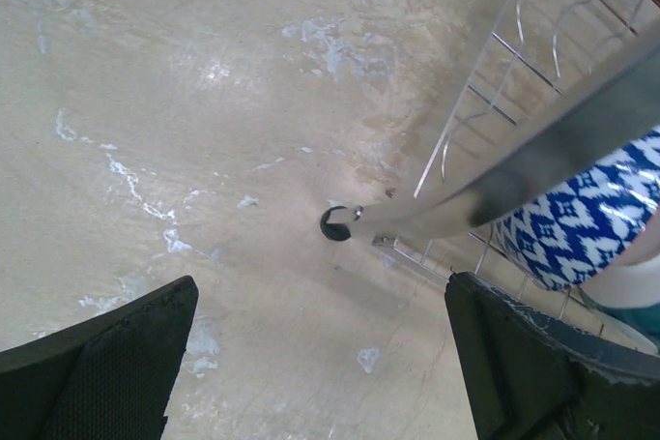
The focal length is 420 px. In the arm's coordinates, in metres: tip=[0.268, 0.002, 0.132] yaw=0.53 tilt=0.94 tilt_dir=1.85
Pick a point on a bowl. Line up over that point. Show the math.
Bowl: pixel (570, 231)
Where the gripper would land: (273, 263)
Error right in the picture ≈ 0.121 m
Error up in the picture ≈ 0.018 m
Picture right, in the arm's axes = (cos(yaw), sin(yaw)) = (cos(0.53), sin(0.53)) = (0.863, 0.506)
Picture up, in the arm's axes = (-sin(yaw), cos(yaw)) = (-0.506, 0.863)
Move = error right · picture right + error up · picture up = 0.121 · (0.863, 0.506) + 0.018 · (-0.506, 0.863) = (0.095, 0.077) m
Goal = tip + move = (0.268, 0.002) + (0.095, 0.077) = (0.363, 0.079) m
Distance to move = √(0.095² + 0.077²) = 0.122 m
Lined up to begin with (within 0.02 m)? 0.122 ≥ 0.02, so no
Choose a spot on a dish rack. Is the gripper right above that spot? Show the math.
Dish rack: pixel (567, 19)
Where the gripper would land: (273, 263)
Error right in the picture ≈ 0.245 m
Error up in the picture ≈ 0.202 m
Picture right, in the arm's axes = (cos(yaw), sin(yaw)) = (cos(0.53), sin(0.53)) = (0.863, 0.506)
Picture up, in the arm's axes = (-sin(yaw), cos(yaw)) = (-0.506, 0.863)
Move = error right · picture right + error up · picture up = 0.245 · (0.863, 0.506) + 0.202 · (-0.506, 0.863) = (0.109, 0.298) m
Goal = tip + move = (0.268, 0.002) + (0.109, 0.298) = (0.377, 0.300) m
Distance to move = √(0.109² + 0.298²) = 0.317 m
Lined up (within 0.02 m)? 0.317 ≥ 0.02, so no
